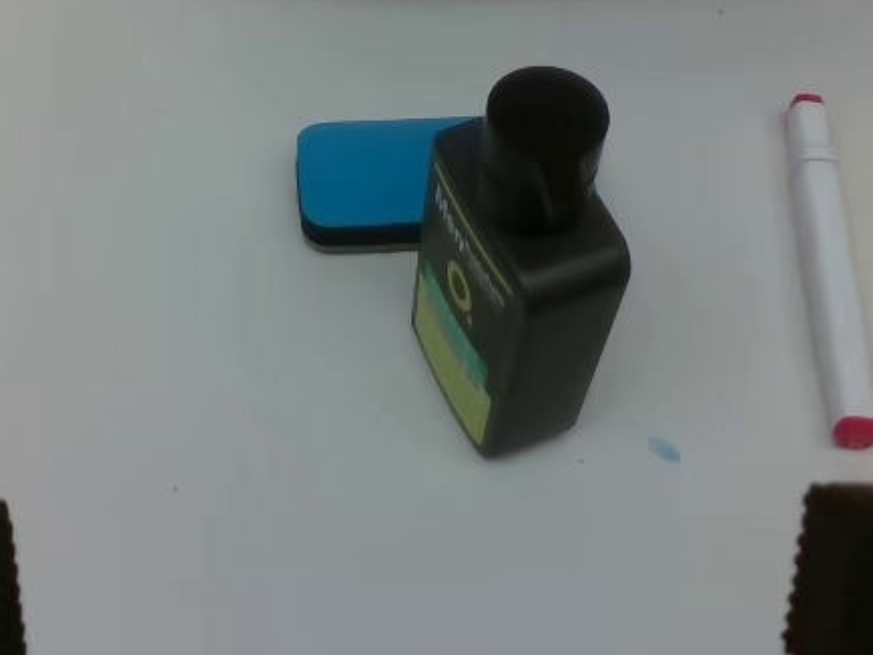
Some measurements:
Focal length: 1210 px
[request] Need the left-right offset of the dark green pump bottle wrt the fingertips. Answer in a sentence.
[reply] To line the gripper up with the dark green pump bottle, it needs to move 38 mm to the right.
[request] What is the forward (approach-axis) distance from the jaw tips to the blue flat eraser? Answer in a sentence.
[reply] The axial distance from the jaws to the blue flat eraser is 316 mm.
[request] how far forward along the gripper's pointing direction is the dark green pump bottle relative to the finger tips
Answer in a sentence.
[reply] The forward offset of the dark green pump bottle from the gripper's fingertips along the tool axis is 189 mm.
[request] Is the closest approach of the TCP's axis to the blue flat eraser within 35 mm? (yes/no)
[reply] No
